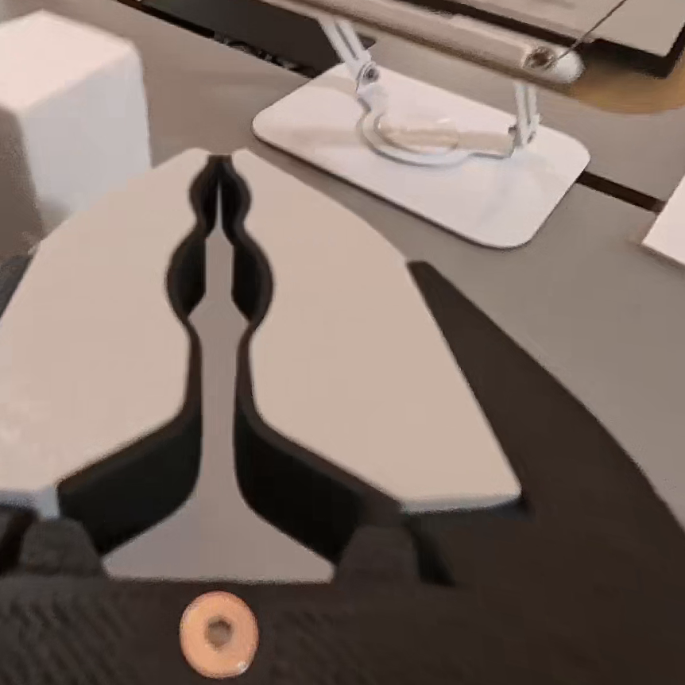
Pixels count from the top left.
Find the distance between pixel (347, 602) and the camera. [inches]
Measured from the camera, pixel (347, 602) is 2.4 in away.

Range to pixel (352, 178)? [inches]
From where the picture was taken, pixel (352, 178) is about 18.0 in away.

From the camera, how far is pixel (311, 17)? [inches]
The distance from the camera to pixel (311, 17) is 25.1 in.

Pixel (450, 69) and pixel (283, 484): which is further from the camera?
Seen from the camera, of pixel (450, 69) and pixel (283, 484) the further one is pixel (450, 69).

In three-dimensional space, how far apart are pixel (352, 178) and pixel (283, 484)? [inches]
The real-world distance between pixel (352, 178) and pixel (283, 484) is approximately 15.9 in.

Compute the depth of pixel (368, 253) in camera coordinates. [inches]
The range from the camera to pixel (368, 253) is 4.0 in.

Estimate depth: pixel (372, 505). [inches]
Pixel (372, 505) is at a depth of 2.8 in.

